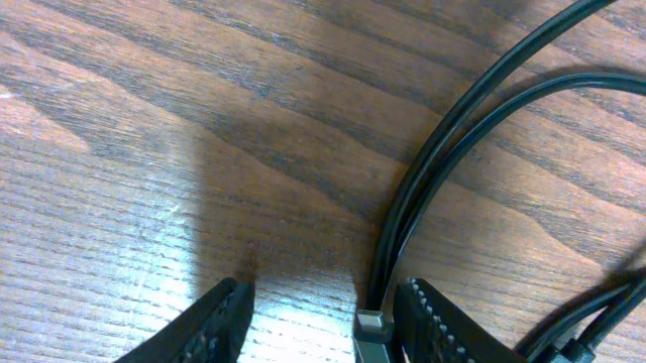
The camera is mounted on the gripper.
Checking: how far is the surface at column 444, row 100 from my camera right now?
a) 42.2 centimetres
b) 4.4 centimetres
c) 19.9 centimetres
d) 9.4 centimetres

d)

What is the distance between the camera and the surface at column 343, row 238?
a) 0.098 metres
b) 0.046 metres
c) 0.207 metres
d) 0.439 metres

a)

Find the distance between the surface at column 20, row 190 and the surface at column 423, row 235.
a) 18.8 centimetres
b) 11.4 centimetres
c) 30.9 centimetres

b)

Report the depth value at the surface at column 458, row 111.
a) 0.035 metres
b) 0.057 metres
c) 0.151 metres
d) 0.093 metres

d)

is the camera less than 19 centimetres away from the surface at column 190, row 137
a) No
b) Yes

b)

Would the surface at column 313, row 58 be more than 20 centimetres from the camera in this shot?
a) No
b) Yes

a)

